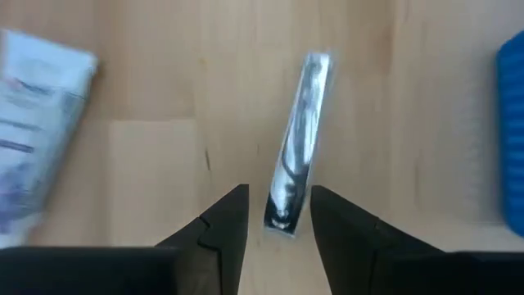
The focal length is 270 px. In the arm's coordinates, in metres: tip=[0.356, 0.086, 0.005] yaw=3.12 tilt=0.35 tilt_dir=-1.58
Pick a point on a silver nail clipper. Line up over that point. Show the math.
Silver nail clipper: pixel (290, 184)
Spot straight below the gripper: (284, 193)
Error right in the image ~ 0.003 m
Error up in the image ~ 0.004 m
Image right, in the arm's axes = (cos(yaw), sin(yaw)) = (cos(3.12), sin(3.12)) = (-1.000, 0.022)
Image up, in the arm's axes = (-sin(yaw), cos(yaw)) = (-0.022, -1.000)
Move = error right * image right + error up * image up = 0.003 * (-1.000, 0.022) + 0.004 * (-0.022, -1.000) = (-0.003, -0.004) m
New position = tip + move = (0.356, 0.086) + (-0.003, -0.004) = (0.353, 0.082) m
Distance to move = sqrt((-0.003)**2 + (-0.004)**2) = 0.005 m
Lined up to begin with (within 0.02 m)? 0.005 < 0.02, so yes
